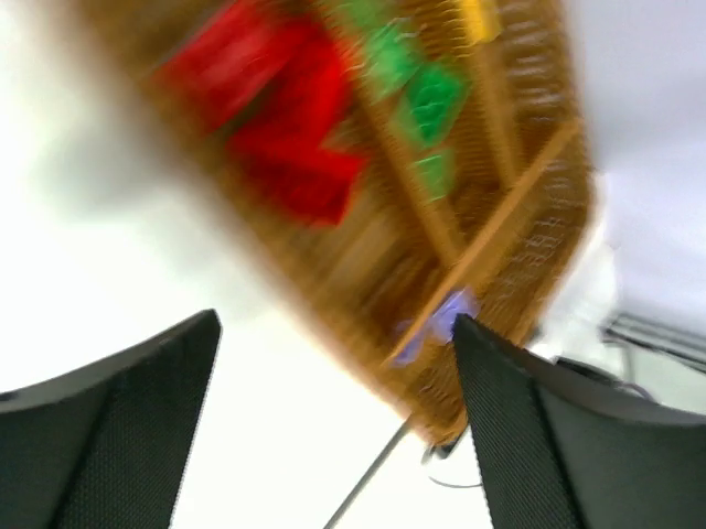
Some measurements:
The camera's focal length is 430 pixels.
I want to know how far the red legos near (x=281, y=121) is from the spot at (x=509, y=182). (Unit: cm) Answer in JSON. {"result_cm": 18.1}
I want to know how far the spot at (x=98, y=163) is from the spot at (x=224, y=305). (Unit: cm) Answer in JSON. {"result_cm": 10.3}
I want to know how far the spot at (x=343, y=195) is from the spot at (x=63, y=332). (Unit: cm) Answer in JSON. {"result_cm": 15.9}
